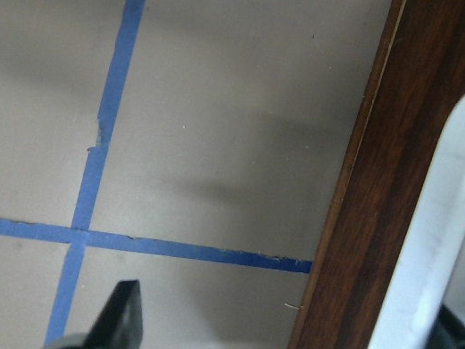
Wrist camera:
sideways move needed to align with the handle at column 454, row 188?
Probably 6.2 centimeters to the right.
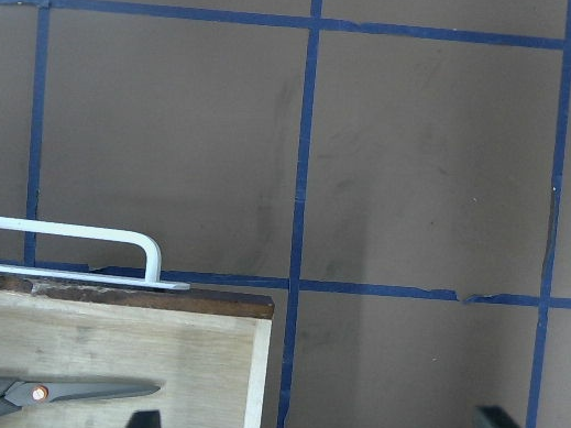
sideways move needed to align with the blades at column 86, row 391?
Probably 14.4 centimeters to the left.
